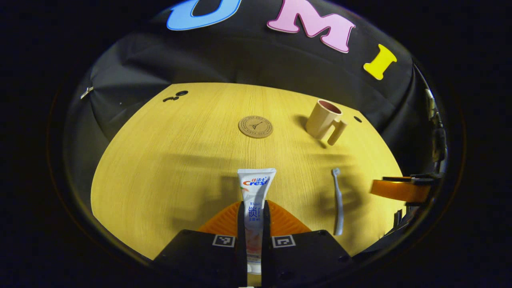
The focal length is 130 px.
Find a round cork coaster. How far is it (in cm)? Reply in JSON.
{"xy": [255, 127], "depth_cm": 32.3}
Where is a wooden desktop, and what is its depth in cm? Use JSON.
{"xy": [172, 160], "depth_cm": 21.9}
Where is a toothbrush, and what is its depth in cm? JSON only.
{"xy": [339, 198], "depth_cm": 21.0}
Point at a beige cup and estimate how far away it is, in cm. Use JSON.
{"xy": [323, 121], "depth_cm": 29.0}
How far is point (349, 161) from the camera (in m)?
0.289
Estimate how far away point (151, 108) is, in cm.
32.6
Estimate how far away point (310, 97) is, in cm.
53.0
